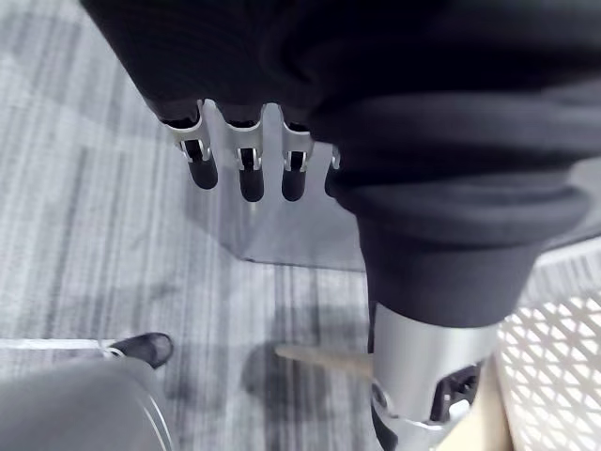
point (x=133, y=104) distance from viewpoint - 0.665m
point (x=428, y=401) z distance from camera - 0.086m
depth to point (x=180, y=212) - 0.618m
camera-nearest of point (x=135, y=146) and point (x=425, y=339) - Point (x=425, y=339)
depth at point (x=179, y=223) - 0.610m
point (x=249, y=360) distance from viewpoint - 0.571m
